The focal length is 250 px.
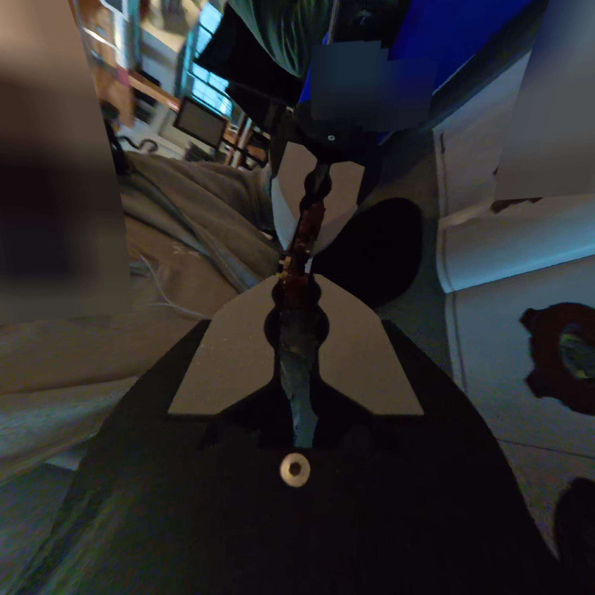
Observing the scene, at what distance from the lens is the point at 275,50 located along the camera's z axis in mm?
666

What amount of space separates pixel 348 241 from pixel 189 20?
6.791m

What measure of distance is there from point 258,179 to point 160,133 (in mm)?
5868

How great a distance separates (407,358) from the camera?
0.257ft

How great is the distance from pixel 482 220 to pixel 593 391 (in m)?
0.126

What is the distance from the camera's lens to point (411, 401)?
66 millimetres

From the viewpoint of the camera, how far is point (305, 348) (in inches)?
13.67

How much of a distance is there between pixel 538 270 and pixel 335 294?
0.142 metres

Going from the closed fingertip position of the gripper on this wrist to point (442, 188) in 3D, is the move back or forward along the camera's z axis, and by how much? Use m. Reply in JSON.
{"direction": "forward", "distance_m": 0.096}

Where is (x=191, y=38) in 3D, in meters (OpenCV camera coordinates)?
(-1.990, -4.840, 4.666)

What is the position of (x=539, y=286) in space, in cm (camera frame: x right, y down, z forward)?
(14.8, -0.7, 15.3)

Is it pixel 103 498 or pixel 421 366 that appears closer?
pixel 103 498

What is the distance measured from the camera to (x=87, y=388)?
202mm

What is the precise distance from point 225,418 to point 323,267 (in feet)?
1.023

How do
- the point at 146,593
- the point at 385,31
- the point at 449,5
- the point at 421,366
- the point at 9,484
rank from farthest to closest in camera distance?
the point at 449,5 → the point at 9,484 → the point at 385,31 → the point at 421,366 → the point at 146,593

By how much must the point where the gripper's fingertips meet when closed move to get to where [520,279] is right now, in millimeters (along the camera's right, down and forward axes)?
(146, -2, 18)

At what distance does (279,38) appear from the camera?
2.093 feet

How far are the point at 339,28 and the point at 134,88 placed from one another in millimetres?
6523

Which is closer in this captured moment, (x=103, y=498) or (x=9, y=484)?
(x=103, y=498)

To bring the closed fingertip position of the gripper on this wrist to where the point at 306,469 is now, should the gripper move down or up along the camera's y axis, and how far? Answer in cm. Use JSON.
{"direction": "down", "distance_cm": 4.5}

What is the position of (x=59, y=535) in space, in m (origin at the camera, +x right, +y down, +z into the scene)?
(-0.042, 0.042, 0.044)

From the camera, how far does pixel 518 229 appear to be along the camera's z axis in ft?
0.548

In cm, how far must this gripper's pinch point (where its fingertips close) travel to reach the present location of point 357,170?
11.4

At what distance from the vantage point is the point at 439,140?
0.262m

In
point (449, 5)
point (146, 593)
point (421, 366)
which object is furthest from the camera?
point (449, 5)

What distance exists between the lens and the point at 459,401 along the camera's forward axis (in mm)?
66

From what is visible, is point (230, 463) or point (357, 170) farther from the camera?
point (357, 170)
